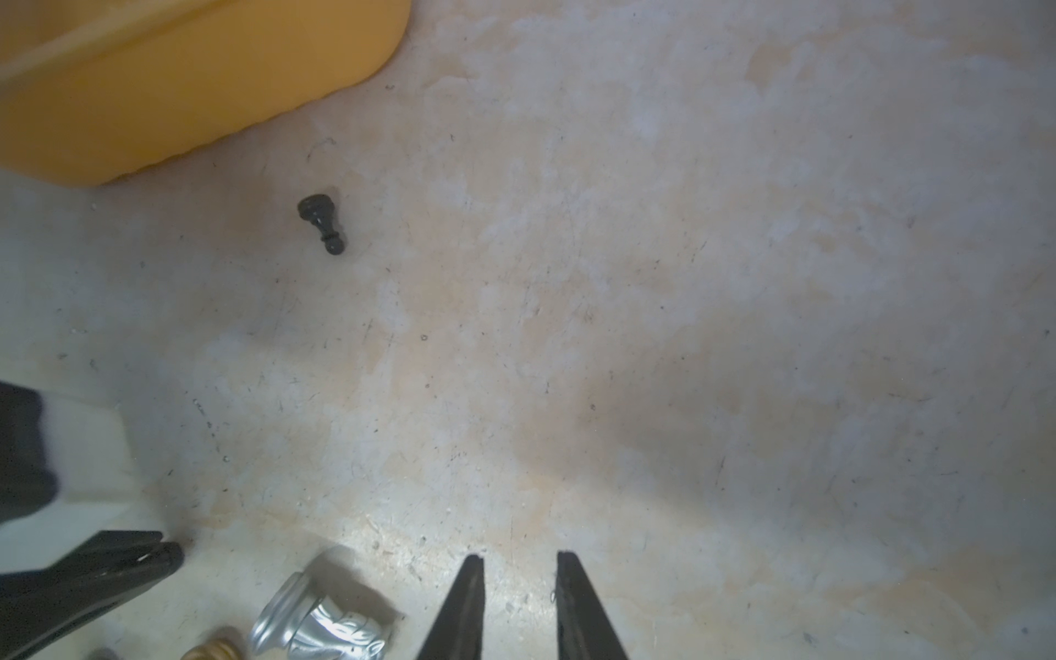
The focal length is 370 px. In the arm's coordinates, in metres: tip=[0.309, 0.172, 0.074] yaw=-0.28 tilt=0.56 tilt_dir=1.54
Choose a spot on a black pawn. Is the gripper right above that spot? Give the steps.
Black pawn: at (317, 204)
Spot straight below the gripper: (546, 484)
Gap right in the image ≈ -0.103 m
Gap up in the image ≈ 0.113 m
Image right, in the arm's axes = (cos(yaw), sin(yaw)) = (cos(-0.28), sin(-0.28)) = (0.961, -0.276)
Image up, in the arm's axes = (-sin(yaw), cos(yaw)) = (0.276, 0.961)
Move = gap right × image right + gap up × image up = -0.103 × (0.961, -0.276) + 0.113 × (0.276, 0.961) = (-0.068, 0.137) m
Target = tip + move = (0.309, 0.172) + (-0.068, 0.137) = (0.241, 0.309) m
Distance to move = √((-0.068)² + 0.137²) = 0.153 m
Lined up (within 0.02 m)? 0.153 ≥ 0.02, so no
